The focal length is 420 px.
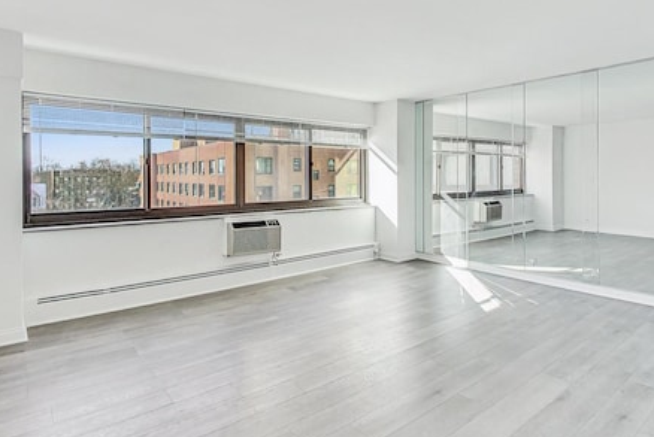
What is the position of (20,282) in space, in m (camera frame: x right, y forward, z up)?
(-2.51, 3.50, -0.51)

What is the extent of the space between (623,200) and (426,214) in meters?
2.57

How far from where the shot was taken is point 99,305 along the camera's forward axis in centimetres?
422

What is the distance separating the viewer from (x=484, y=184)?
6.00 m

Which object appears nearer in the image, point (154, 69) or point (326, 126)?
point (154, 69)

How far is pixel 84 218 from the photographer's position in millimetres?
4199

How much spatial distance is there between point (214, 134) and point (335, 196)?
2175mm

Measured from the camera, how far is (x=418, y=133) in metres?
6.59

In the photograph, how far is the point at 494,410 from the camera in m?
2.49

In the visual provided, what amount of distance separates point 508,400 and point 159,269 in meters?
3.57

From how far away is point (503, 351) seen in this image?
10.8ft

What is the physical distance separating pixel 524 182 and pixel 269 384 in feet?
14.3

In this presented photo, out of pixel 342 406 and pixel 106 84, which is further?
pixel 106 84

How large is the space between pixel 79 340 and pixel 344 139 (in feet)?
14.2

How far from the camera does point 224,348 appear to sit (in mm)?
3404

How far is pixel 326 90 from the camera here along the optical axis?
5600 mm

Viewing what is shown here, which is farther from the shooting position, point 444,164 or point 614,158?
point 444,164

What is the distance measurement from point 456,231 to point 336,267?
72.6 inches

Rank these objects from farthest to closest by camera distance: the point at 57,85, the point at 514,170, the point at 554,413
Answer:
the point at 514,170 → the point at 57,85 → the point at 554,413

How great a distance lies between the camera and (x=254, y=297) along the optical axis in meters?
4.76

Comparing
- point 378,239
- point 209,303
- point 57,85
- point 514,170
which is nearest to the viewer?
point 57,85

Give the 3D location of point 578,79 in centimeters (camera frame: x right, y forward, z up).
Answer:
(285, 472, 158)

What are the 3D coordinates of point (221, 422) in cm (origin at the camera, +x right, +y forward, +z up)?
(-58, 241, -112)
